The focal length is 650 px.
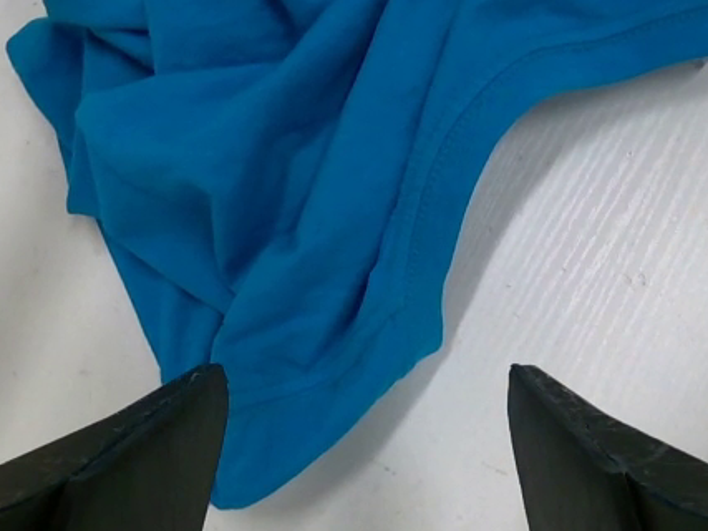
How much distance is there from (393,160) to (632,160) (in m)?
0.094

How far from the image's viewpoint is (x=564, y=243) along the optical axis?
24.2 cm

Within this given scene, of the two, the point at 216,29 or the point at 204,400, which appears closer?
the point at 204,400

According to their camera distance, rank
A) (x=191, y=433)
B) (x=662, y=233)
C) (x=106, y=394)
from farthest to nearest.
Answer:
(x=106, y=394)
(x=662, y=233)
(x=191, y=433)

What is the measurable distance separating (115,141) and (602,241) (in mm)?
177

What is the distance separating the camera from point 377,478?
0.806 feet

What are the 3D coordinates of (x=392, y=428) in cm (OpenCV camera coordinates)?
(1.5, 6.3, 24.7)

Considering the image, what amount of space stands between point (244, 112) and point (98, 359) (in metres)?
0.129

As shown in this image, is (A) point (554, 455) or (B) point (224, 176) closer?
(A) point (554, 455)

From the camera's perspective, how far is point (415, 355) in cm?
22.8

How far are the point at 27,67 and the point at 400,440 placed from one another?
214mm

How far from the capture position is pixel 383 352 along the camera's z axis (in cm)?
22.1

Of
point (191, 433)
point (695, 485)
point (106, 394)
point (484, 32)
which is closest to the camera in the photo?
point (695, 485)

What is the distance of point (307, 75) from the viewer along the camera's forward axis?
0.225 metres

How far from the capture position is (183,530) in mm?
118

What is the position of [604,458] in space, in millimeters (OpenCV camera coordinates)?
(34, 26, 85)

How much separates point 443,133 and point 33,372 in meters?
0.203

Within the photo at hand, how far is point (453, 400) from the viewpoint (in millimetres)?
243

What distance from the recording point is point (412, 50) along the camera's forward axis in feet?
0.726

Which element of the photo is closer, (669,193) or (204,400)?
(204,400)

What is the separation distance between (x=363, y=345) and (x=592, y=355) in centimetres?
8.6

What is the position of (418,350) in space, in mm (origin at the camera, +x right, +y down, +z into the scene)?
(23, 30, 229)

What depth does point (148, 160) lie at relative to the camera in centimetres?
22.3
